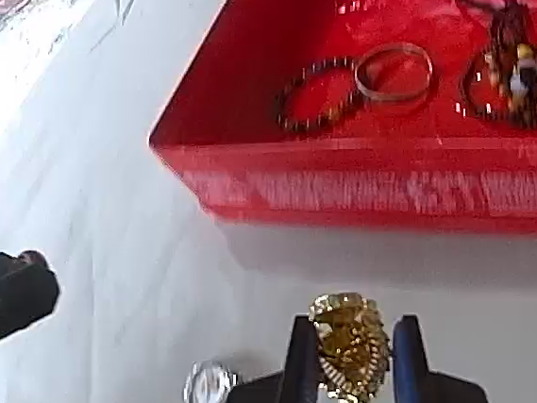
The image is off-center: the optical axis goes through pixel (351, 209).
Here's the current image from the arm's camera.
**Question:** What is the position of the jewelry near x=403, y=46 expressed in the camera frame? Axes: x right, y down, z forward. Answer in millimeters.
**Answer:** (32, -96, 367)

